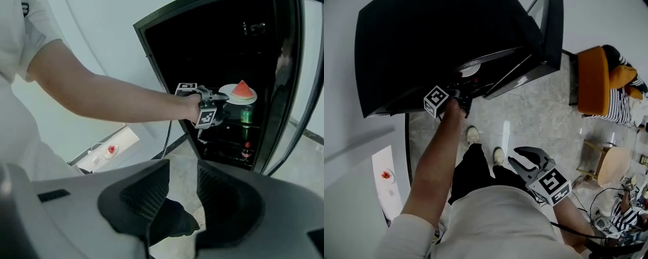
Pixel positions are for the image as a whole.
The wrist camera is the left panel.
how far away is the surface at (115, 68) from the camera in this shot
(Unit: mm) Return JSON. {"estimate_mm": 645}
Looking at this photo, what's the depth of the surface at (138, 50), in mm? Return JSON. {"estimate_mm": 627}
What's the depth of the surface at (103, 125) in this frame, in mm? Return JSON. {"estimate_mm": 991}
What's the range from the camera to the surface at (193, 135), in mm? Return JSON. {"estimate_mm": 601}
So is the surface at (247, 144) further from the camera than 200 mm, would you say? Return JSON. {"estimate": true}
